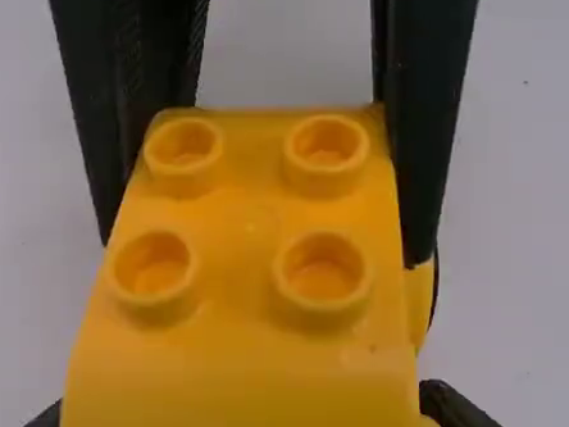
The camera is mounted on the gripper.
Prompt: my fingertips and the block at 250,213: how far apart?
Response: 5.0 cm

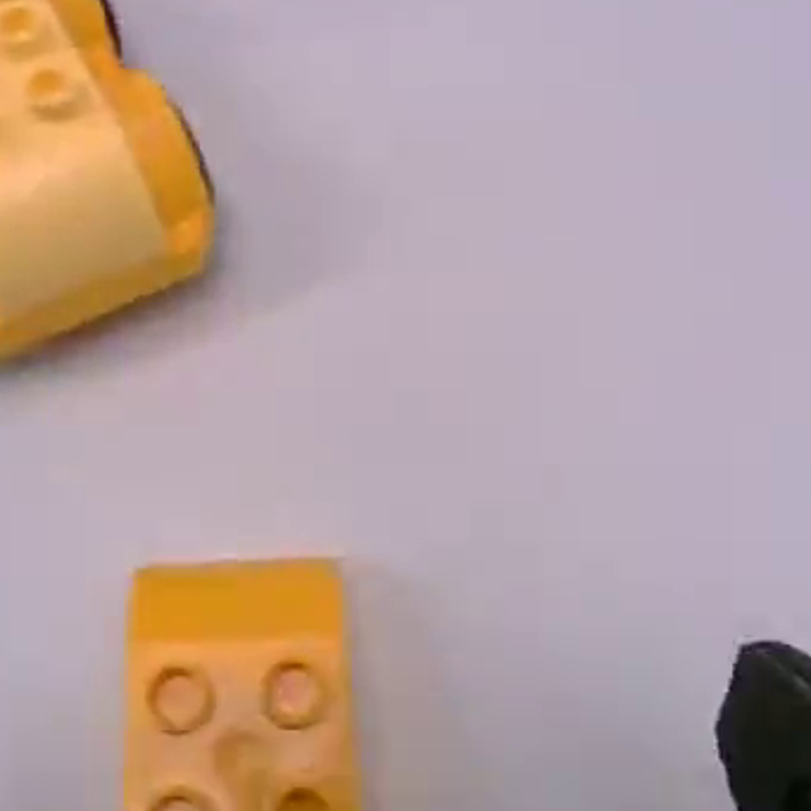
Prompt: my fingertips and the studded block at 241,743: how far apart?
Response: 3.3 cm

